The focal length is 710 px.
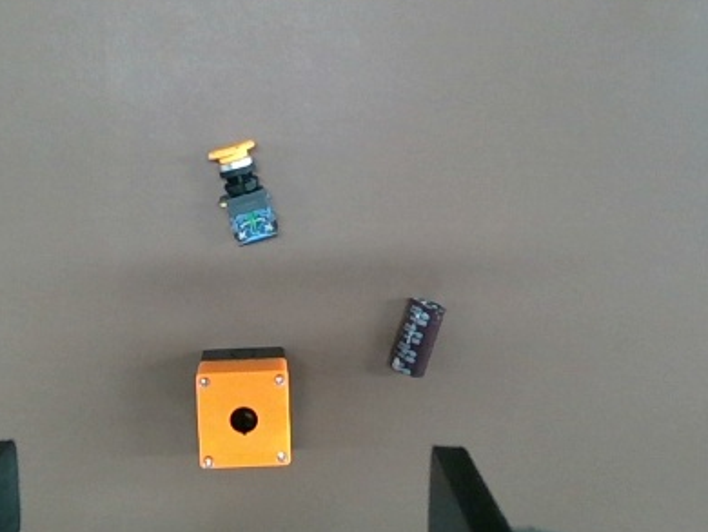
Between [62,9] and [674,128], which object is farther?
[674,128]

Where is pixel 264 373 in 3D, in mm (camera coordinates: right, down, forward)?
(-71, 83, 552)

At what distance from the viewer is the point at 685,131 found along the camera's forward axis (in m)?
0.620

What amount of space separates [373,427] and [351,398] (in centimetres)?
3.3

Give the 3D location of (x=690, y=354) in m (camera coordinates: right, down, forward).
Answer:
(0.295, 0.077, 0.662)

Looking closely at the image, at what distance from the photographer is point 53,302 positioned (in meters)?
0.575

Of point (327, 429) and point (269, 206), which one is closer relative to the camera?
point (269, 206)

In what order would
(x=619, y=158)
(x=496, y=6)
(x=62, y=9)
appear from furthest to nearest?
1. (x=619, y=158)
2. (x=496, y=6)
3. (x=62, y=9)

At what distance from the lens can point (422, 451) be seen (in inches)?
25.45

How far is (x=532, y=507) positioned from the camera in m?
0.672

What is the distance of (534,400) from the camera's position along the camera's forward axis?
2.135 ft

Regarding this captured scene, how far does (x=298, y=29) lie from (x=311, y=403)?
1.045ft

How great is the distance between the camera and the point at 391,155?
589mm

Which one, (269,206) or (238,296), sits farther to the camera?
(238,296)

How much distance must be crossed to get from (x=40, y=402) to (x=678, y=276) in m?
0.564

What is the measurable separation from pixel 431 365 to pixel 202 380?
203 millimetres

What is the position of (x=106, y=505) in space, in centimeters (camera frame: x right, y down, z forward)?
(-21.9, 21.2, 61.7)

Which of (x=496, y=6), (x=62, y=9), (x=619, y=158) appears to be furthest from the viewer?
(x=619, y=158)

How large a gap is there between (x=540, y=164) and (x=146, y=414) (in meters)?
0.400

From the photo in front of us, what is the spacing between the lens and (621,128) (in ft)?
2.006

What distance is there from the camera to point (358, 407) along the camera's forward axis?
2.068 feet

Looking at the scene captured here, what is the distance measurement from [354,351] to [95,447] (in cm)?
24.2

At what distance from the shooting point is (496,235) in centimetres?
61.6
